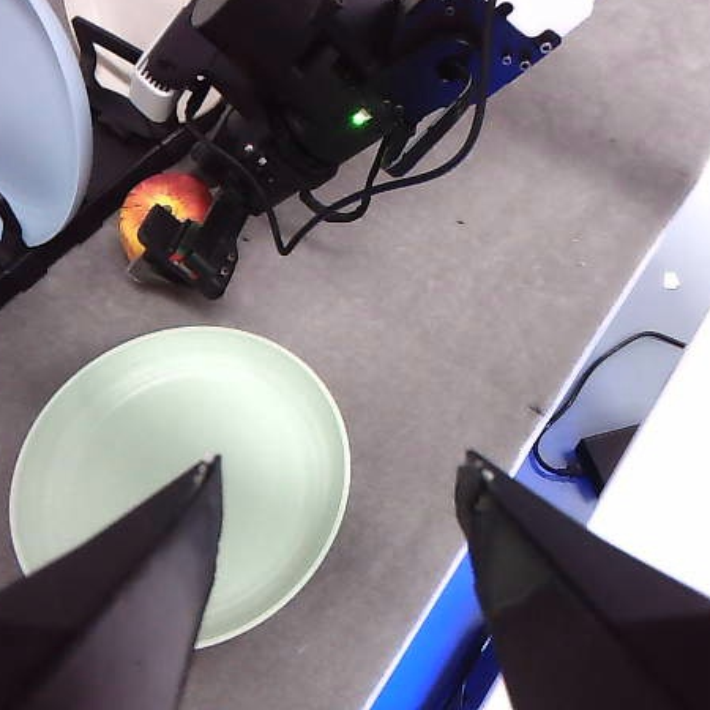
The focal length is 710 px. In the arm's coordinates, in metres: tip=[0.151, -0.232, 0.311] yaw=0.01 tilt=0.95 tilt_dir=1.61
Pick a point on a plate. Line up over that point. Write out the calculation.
Plate: at (177, 398)
Spot straight below the gripper: (362, 701)
Offset right in the image ≈ -0.120 m
Offset up in the image ≈ 0.179 m
Image right, in the arm's axes = (cos(yaw), sin(yaw)) = (cos(0.01), sin(0.01)) = (1.000, 0.010)
Image up, in the arm's axes = (-sin(yaw), cos(yaw)) = (-0.010, 1.000)
Move = offset right · image right + offset up · image up = -0.120 · (1.000, 0.010) + 0.179 · (-0.010, 1.000) = (-0.122, 0.178) m
Target = tip + move = (0.151, -0.232) + (-0.122, 0.178) = (0.029, -0.054) m
Distance to move = √((-0.122)² + 0.178²) = 0.216 m
Lined up before moving (within 0.02 m)? 0.216 ≥ 0.02, so no
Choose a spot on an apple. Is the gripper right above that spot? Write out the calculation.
Apple: at (180, 193)
Spot straight below the gripper: (362, 701)
Offset right in the image ≈ -0.118 m
Offset up in the image ≈ 0.301 m
Image right, in the arm's axes = (cos(yaw), sin(yaw)) = (cos(0.01), sin(0.01)) = (1.000, 0.010)
Image up, in the arm's axes = (-sin(yaw), cos(yaw)) = (-0.010, 1.000)
Move = offset right · image right + offset up · image up = -0.118 · (1.000, 0.010) + 0.301 · (-0.010, 1.000) = (-0.121, 0.300) m
Target = tip + move = (0.151, -0.232) + (-0.121, 0.300) = (0.030, 0.068) m
Distance to move = √((-0.121)² + 0.300²) = 0.323 m
Lined up (within 0.02 m)? 0.323 ≥ 0.02, so no
